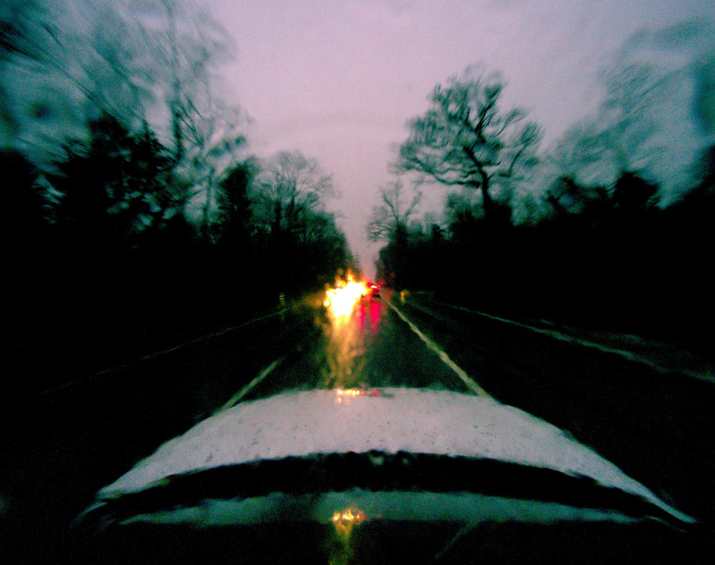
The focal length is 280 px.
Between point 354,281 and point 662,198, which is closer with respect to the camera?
point 662,198

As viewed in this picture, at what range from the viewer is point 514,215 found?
21396mm

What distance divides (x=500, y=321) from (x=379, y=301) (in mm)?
12831

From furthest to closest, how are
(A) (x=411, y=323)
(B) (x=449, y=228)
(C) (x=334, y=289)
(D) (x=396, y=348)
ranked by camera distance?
(C) (x=334, y=289) > (B) (x=449, y=228) > (A) (x=411, y=323) > (D) (x=396, y=348)

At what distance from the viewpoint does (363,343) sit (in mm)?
6965

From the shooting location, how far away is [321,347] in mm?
6830

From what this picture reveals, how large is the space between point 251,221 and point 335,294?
48.2 ft

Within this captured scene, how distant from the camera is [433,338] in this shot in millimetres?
7224

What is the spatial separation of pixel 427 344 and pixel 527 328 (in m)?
4.51

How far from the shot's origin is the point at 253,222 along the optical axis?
3130 centimetres

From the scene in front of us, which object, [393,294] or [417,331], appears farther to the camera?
[393,294]

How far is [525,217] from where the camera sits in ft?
97.3

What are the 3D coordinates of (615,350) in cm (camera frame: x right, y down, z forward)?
(588, 153, 627)

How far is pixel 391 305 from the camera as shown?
18535mm

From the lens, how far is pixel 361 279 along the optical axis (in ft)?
76.2

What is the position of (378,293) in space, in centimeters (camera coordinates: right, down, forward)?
(177, 89, 2310)

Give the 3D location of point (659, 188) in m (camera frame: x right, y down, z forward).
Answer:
(12.56, -3.87, 11.36)

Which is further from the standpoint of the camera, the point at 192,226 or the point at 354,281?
the point at 192,226

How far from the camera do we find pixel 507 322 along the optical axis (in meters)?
10.4

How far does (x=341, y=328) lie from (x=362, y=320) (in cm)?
1401

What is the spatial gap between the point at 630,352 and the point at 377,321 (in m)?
17.6

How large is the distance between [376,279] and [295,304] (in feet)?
22.8

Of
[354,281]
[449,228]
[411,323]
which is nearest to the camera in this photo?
[411,323]
